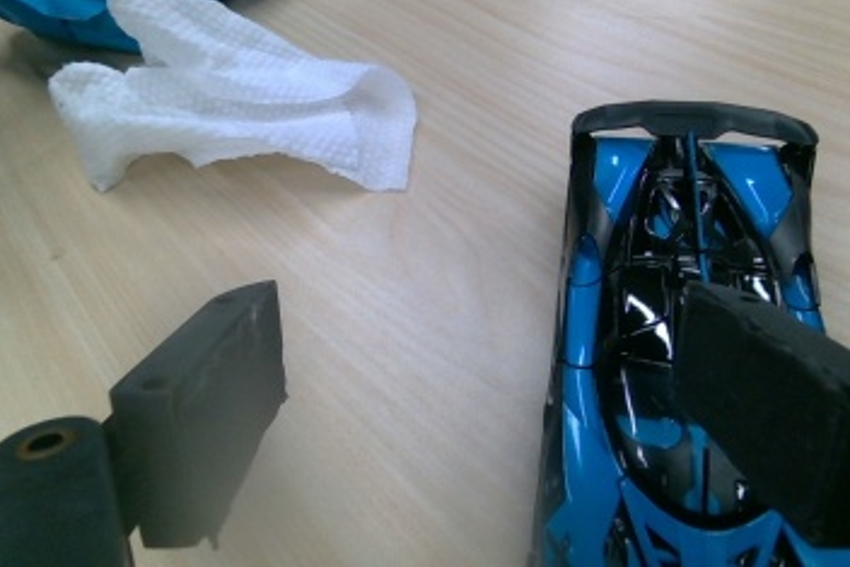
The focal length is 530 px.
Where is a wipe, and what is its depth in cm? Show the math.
Pixel: (230, 95)
Endpoints: (51, 89), (409, 89)
Size in pixels = 409 − 51 = 358 px
True size ≈ 13.9 cm
Depth = focal length × true size ÷ size in pixels = 530 × 13.9 ÷ 358 = 20.6 cm
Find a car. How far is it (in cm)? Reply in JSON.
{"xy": [689, 199], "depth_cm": 14.3}
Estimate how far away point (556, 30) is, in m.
0.244
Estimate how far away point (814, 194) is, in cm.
17.7
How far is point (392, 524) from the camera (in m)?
0.135
